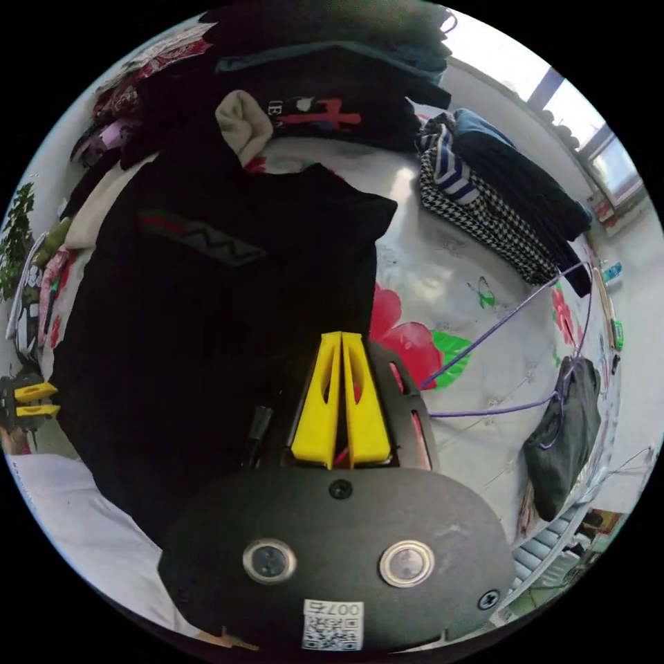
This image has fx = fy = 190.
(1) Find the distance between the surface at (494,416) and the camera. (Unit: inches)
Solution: 7.8 inches
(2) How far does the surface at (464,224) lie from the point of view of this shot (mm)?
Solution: 233 millimeters
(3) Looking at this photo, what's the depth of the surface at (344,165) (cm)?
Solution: 25.5 centimeters
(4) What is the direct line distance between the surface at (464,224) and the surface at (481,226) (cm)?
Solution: 3.2 centimeters
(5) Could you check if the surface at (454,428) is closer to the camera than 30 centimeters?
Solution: yes
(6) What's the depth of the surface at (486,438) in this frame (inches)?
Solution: 7.5 inches
